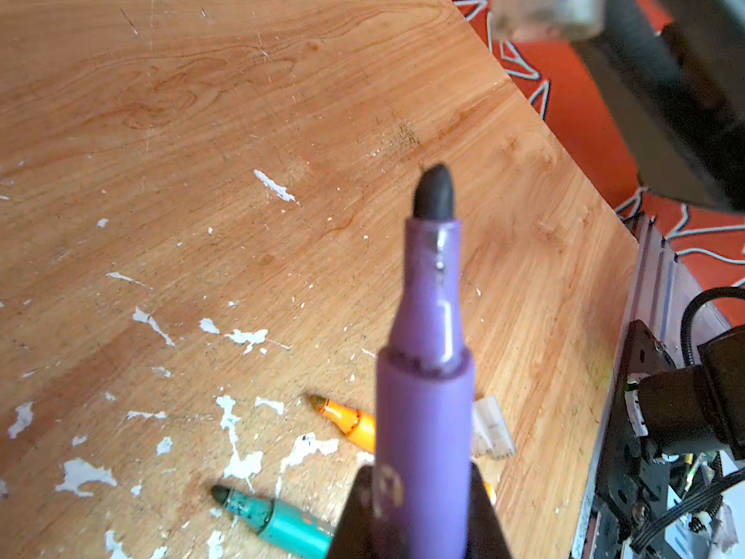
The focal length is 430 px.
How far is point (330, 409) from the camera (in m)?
0.221
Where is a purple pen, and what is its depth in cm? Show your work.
Position in the image: (425, 362)
Edges: (376, 399), (472, 402)
Span in pixels = √((472 − 376)² + (402 − 399)²) = 96 px
Real span ≈ 1.4 cm
Distance = focal length × real span / span in pixels = 430 × 1.4 / 96 = 6.3 cm
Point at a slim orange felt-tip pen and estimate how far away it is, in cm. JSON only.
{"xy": [356, 423], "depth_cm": 22.5}
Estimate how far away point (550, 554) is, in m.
0.273
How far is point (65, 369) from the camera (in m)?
0.173
